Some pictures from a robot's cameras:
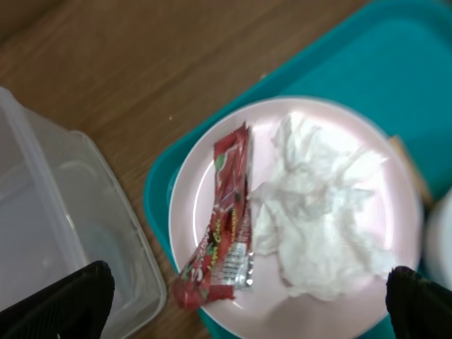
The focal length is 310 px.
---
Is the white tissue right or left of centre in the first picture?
Right.
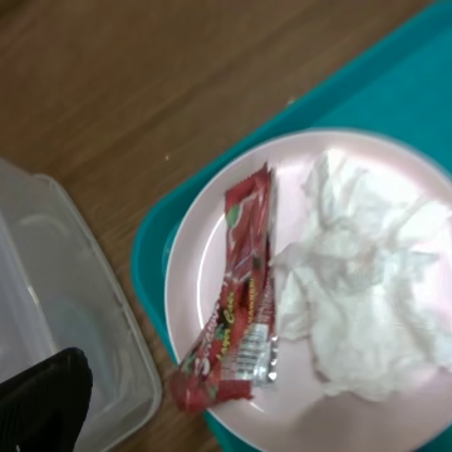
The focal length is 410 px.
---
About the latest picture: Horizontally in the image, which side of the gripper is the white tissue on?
Right.
